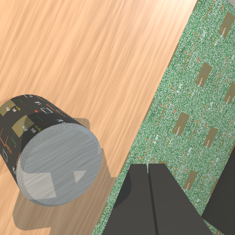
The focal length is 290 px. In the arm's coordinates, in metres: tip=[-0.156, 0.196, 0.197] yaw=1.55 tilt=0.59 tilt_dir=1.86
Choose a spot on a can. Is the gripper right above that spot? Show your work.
Can: pixel (46, 150)
Spot straight below the gripper: (12, 76)
Error right in the image ≈ -0.006 m (as if seen from straight overhead; perspective puts the point's pixel right of the landing spot)
Error up in the image ≈ -0.037 m
Image right, in the arm's axes = (cos(yaw), sin(yaw)) = (cos(1.55), sin(1.55)) = (0.021, 1.000)
Image up, in the arm's axes = (-sin(yaw), cos(yaw)) = (-1.000, 0.021)
Move = error right × image right + error up × image up = -0.006 × (0.021, 1.000) + (-0.037) × (-1.000, 0.021) = (0.037, -0.007) m
Goal = tip + move = (-0.156, 0.196) + (0.037, -0.007) = (-0.119, 0.189) m
Distance to move = √(0.037² + (-0.007)²) = 0.038 m
Lined up (within 0.02 m)? 0.038 ≥ 0.02, so no
